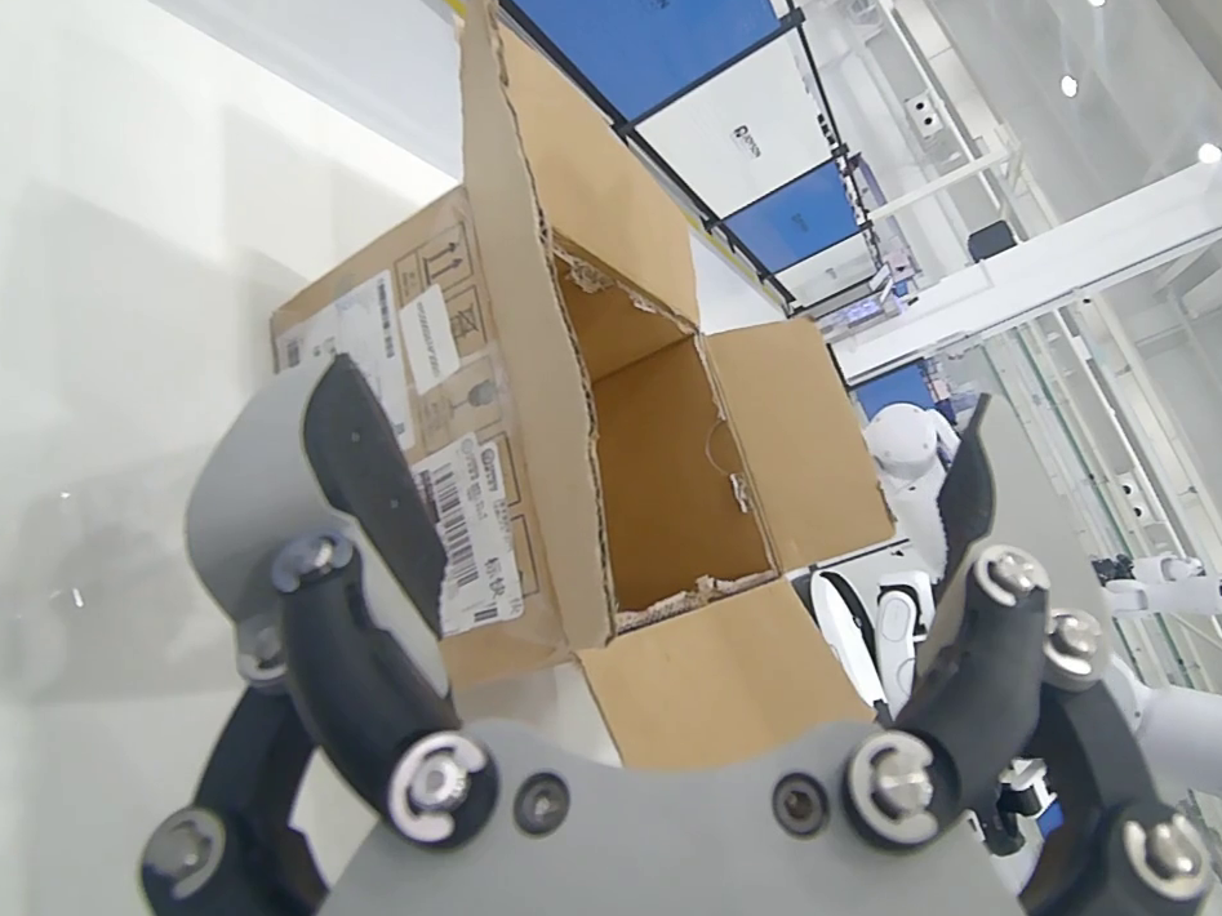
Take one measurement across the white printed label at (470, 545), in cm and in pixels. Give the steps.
Physical span ≈ 7.7 cm
Edges: (452, 442), (484, 624)
Span in the image = sqrt((484 - 452)^2 + (624 - 442)^2) = 185 px
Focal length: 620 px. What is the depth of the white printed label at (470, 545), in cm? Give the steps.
Depth = focal length * physical span / span in the image = 620 * 7.7 / 185 = 25.8 cm
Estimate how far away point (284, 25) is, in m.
1.389
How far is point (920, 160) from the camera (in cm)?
568.9
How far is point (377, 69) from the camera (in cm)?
165.8
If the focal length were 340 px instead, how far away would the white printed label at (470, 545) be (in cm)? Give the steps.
Depth = focal length * physical span / span in the image = 340 * 7.7 / 185 = 14.2 cm
